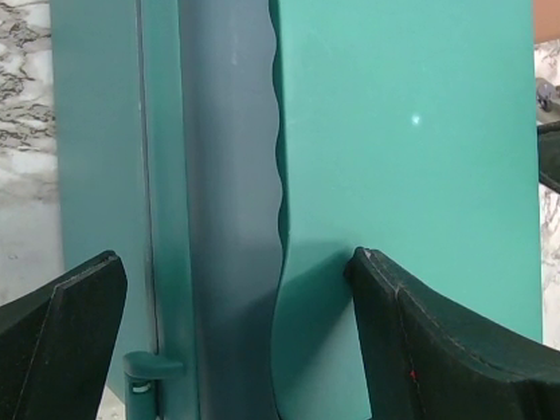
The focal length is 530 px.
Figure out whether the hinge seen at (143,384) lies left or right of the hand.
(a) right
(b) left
(b)
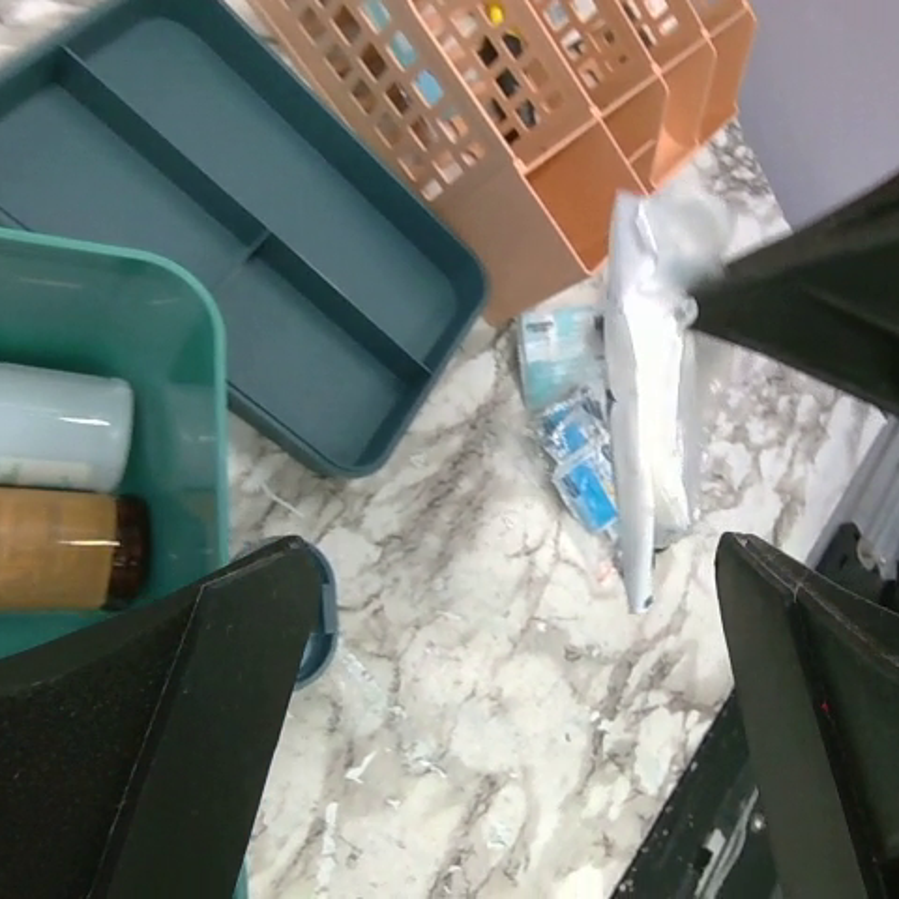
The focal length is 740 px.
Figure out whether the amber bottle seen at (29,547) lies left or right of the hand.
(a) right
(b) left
(b)
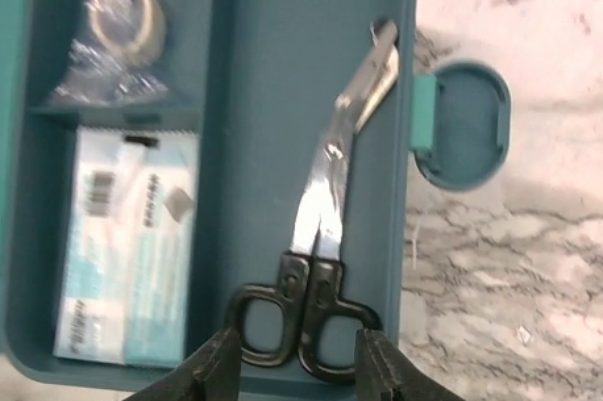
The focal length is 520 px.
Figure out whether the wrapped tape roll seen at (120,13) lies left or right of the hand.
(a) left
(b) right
(a)
